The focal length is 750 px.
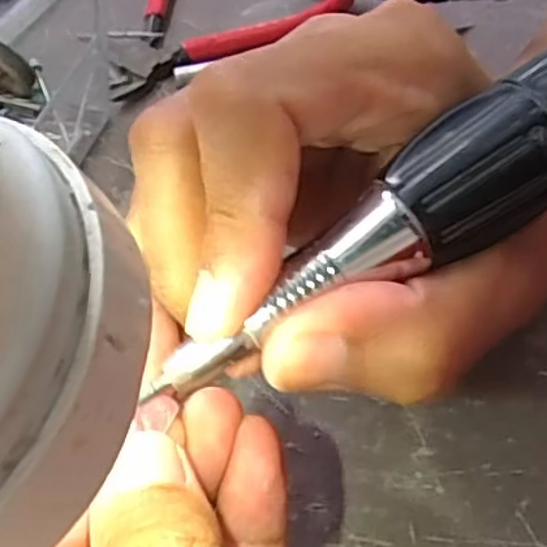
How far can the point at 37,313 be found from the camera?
77 millimetres

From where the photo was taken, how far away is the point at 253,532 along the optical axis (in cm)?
14.7

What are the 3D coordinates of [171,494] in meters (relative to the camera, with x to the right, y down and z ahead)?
(-0.017, 0.037, 0.129)

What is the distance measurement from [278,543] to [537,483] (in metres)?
0.087

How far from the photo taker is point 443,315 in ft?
0.443

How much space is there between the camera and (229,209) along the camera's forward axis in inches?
5.11

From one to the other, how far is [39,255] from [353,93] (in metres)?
0.075

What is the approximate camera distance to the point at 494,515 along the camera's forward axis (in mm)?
195

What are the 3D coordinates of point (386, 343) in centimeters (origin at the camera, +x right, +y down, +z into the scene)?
(2.0, 1.2, 13.1)

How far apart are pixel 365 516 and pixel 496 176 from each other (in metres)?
0.100

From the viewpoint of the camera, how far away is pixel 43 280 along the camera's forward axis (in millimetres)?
79

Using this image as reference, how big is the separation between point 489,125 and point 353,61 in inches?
1.11

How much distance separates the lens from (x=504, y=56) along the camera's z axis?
0.330 m

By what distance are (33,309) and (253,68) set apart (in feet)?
0.219

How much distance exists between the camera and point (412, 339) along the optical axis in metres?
0.130

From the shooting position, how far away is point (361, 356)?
0.133 m

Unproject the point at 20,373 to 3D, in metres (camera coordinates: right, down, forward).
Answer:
(-0.024, 0.009, 0.074)
